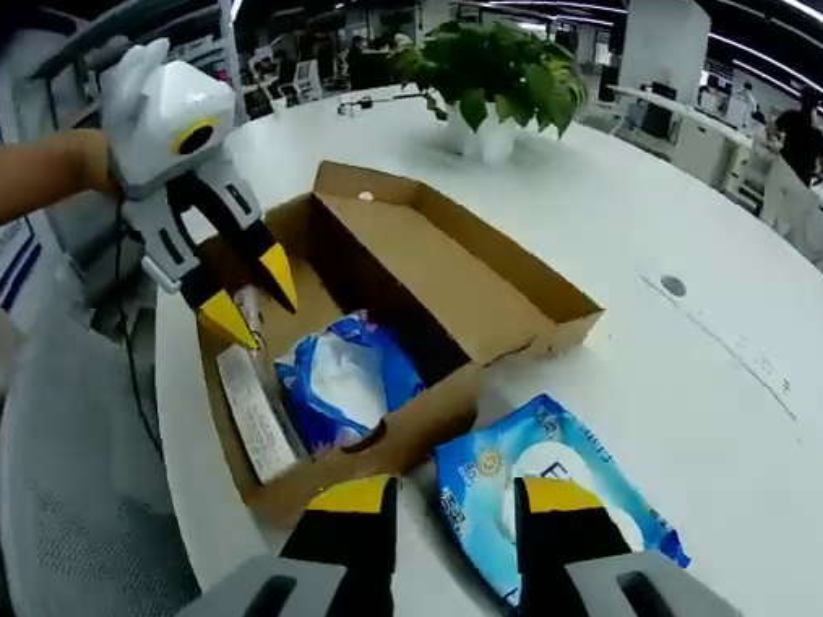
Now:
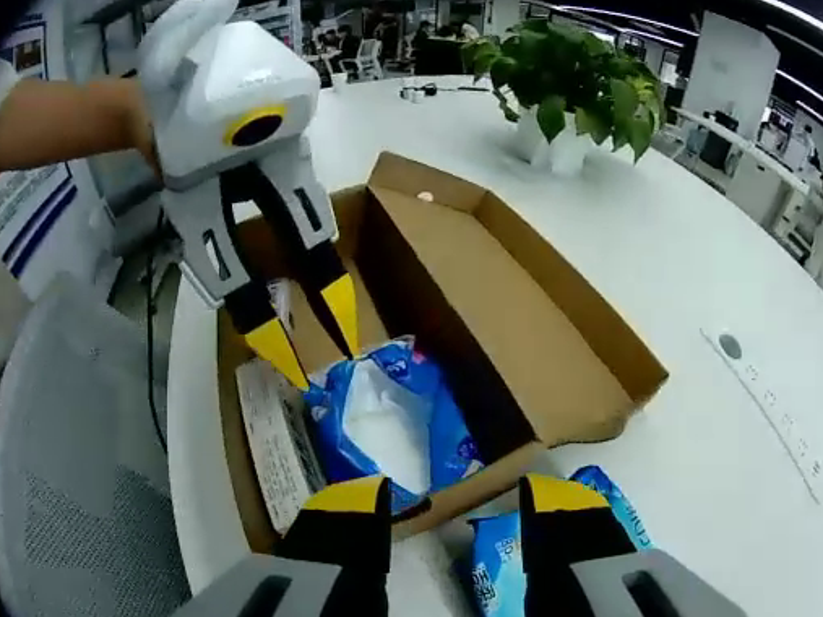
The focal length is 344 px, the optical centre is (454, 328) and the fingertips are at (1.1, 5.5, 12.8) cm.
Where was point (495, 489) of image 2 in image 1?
[442, 407]
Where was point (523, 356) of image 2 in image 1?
[457, 305]
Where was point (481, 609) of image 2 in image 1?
[455, 534]
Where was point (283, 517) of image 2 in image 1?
[266, 468]
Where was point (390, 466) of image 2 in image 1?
[354, 412]
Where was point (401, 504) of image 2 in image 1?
[363, 436]
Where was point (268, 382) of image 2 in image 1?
[245, 362]
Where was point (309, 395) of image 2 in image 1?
[281, 371]
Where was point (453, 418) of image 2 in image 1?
[405, 368]
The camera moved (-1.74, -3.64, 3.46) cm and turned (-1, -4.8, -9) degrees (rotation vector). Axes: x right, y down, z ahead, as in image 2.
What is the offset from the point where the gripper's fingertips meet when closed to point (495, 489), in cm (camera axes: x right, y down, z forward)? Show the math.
Same point in image 1: (442, 407)
Lens distortion: too large to triangulate
Depth ≈ 18.7 cm
Right of the camera ≈ 2.4 cm
Down from the camera ≈ 9.6 cm
Offset = (right, down, depth) − fingertips = (2.4, 9.6, 18.7) − (1.1, 5.5, 12.8) = (1.3, 4.1, 5.9) cm
Between the fingers? no
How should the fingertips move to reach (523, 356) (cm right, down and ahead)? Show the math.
Same point in image 1: (457, 305)
Lens distortion: small
Without the rotation = (457, 305) rotated by (1, 4.8, 9) degrees = (490, 302)
Disparity in y = 302 − 356 = -54 px
Pixels from centre = 302 − 328 = -26 px
Depth = (focal length × move down − pixels from centre × move ahead) ÷ disparity = (344 × (-3.64) − (-26) × 3.46) ÷ (-54) = (-1252.16 − (-89.96)) ÷ (-54) = -1162.2 ÷ (-54) = 21.5 cm
Right of the camera = (x − centre x) × depth ÷ focal length = (523 − 454) × 21.5 ÷ 344 = 4.3 cm
Down from the camera = (y − centre y) × depth ÷ focal length = (356 − 328) × 21.5 ÷ 344 = 1.8 cm
Offset = (right, down, depth) − fingertips = (4.3, 1.8, 21.5) − (1.1, 5.5, 12.8) = (3.2, -3.7, 8.7) cm
Between the fingers? no
